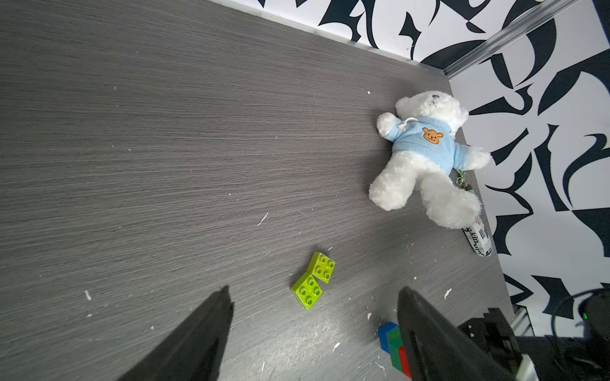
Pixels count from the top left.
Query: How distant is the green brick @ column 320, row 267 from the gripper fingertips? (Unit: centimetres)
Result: 23.1
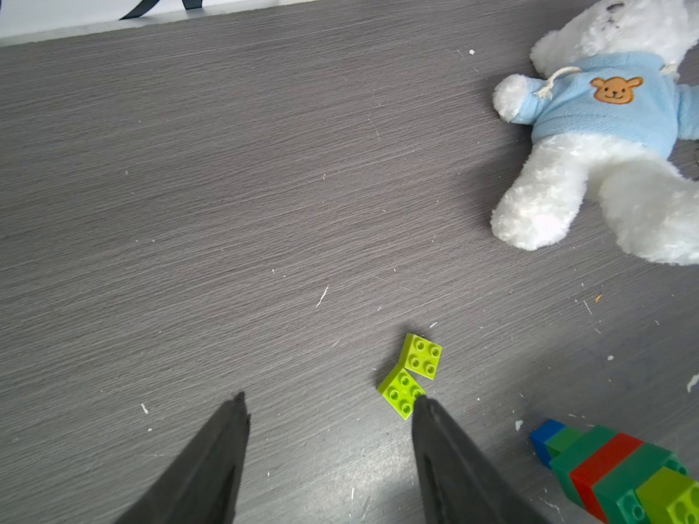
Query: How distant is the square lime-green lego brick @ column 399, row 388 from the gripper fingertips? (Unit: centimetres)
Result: 20.9
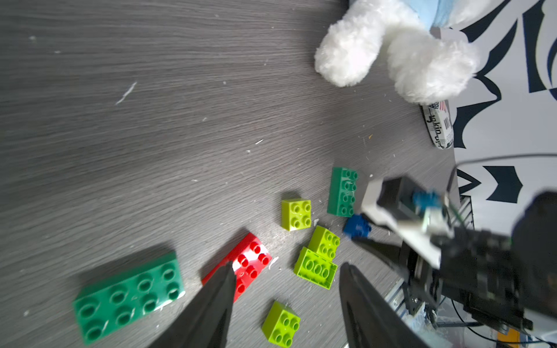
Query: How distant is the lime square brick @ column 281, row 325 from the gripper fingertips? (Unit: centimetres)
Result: 16.8
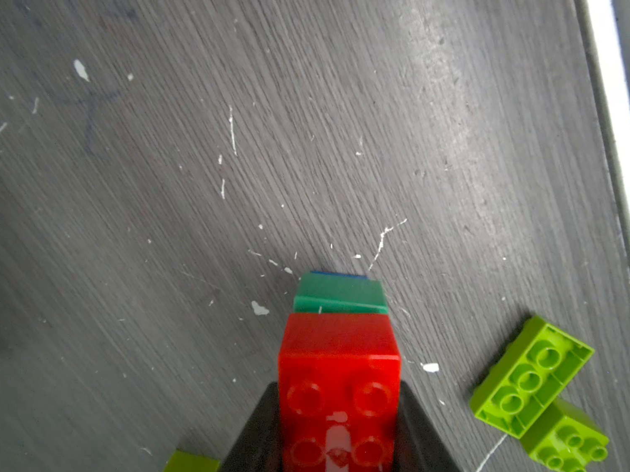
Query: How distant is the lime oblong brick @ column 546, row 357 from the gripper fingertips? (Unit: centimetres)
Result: 13.4
